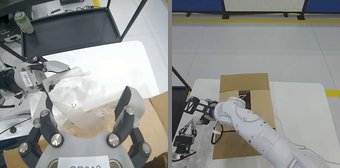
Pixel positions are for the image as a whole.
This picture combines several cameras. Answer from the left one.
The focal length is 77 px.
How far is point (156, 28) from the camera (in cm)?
108.9
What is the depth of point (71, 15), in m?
0.639
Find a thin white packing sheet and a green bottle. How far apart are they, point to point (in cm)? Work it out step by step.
Thin white packing sheet: pixel (72, 89), depth ≈ 34.2 cm
Green bottle: pixel (23, 23), depth ≈ 49.2 cm
Offset across the image ≈ 60.5 cm
Depth offset = 49.2 - 34.2 = 15.0 cm
Distance = √(offset across the image² + depth offset²) = √(60.5² + 15.0²) = 62.3 cm
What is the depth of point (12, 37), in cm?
89.6
